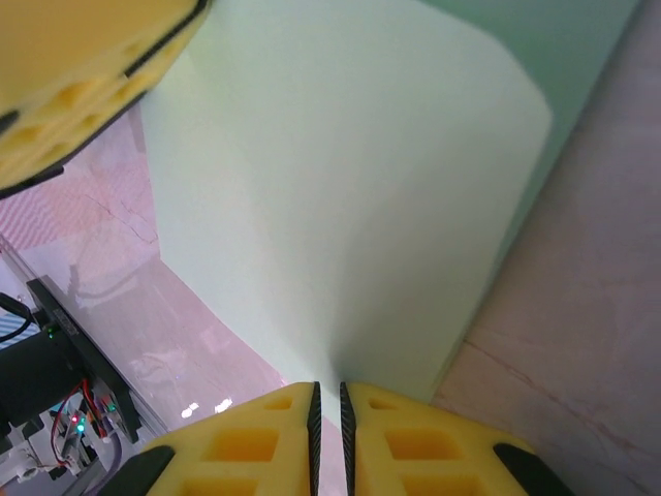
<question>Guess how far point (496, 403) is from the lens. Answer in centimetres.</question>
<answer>6.5</answer>
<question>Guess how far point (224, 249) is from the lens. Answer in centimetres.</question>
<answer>10.8</answer>
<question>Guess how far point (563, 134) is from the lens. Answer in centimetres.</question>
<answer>4.4</answer>
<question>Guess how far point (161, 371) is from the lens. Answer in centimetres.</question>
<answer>20.5</answer>
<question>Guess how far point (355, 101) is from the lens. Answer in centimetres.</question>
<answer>6.1</answer>
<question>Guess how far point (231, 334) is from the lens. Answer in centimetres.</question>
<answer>12.6</answer>
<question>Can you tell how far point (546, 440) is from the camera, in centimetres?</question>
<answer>6.1</answer>
